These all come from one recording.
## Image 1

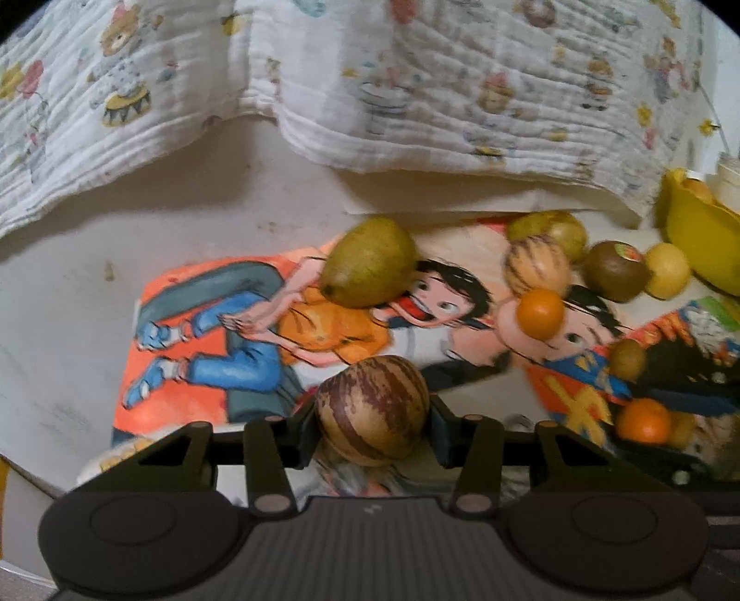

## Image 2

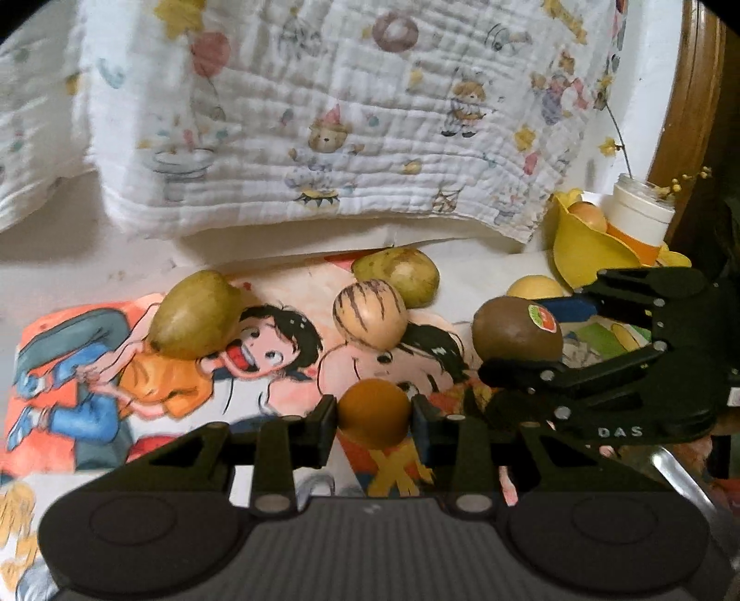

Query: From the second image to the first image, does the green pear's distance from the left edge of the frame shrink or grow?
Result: grow
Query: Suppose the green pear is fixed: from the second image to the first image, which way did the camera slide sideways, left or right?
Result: left
